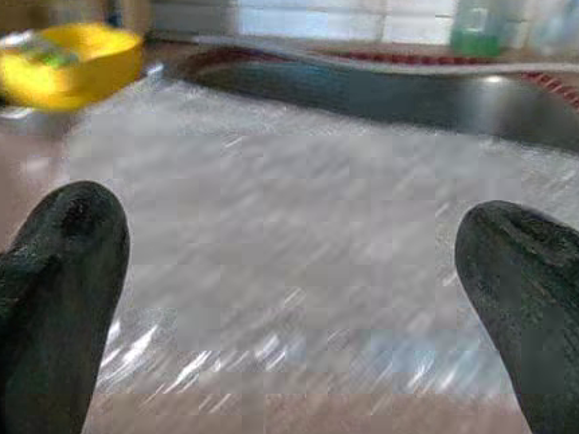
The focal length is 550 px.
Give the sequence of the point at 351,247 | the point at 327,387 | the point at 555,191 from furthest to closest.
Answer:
the point at 555,191
the point at 351,247
the point at 327,387

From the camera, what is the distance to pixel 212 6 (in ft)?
2.242

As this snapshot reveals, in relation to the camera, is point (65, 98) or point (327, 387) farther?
point (65, 98)

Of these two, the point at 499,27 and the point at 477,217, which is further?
the point at 499,27

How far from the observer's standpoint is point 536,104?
1.989 feet

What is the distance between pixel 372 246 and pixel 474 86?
0.461 meters

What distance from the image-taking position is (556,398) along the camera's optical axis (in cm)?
7.5

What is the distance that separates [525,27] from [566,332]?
2.347ft

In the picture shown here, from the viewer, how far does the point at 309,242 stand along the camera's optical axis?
0.828 ft

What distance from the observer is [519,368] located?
86 mm

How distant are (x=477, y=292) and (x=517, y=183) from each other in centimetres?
22.5

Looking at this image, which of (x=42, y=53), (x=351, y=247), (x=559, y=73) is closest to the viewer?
(x=351, y=247)

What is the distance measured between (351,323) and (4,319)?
6.74 inches

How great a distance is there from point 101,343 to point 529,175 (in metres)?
0.279

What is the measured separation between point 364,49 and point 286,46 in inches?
3.85

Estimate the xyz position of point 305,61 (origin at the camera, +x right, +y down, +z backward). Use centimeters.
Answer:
(1.8, -18.3, -63.2)

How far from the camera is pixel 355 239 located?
0.256 meters

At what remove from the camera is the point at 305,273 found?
0.237 metres

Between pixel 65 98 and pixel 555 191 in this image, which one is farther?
pixel 65 98

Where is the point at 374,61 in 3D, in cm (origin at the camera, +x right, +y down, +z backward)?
(10.0, -18.5, -64.1)

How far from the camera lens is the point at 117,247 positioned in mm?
97

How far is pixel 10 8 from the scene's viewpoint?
52.3 cm

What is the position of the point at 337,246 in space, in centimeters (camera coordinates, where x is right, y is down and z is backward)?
(2.2, 1.3, -25.2)
